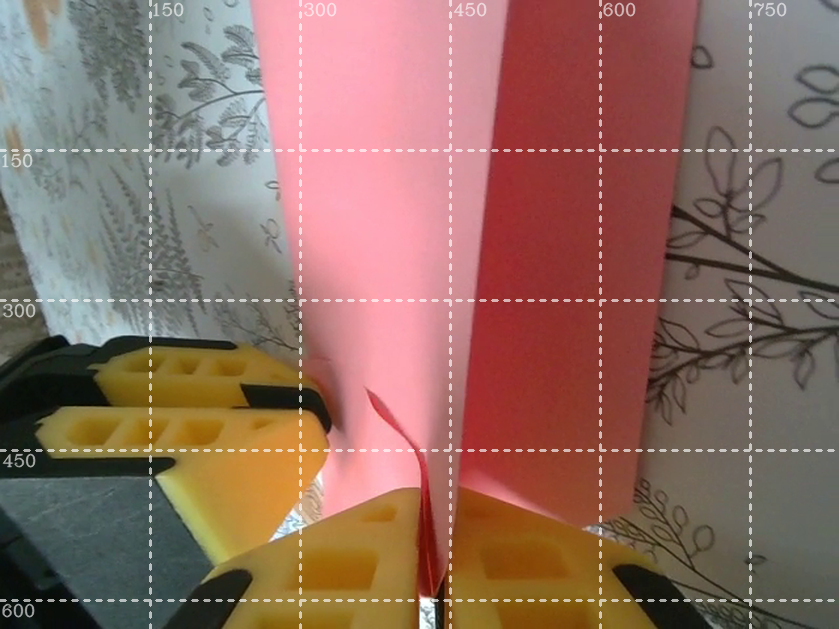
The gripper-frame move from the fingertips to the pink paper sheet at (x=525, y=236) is 1.3 centimeters right, 5.1 centimeters up and 0.1 centimeters forward.
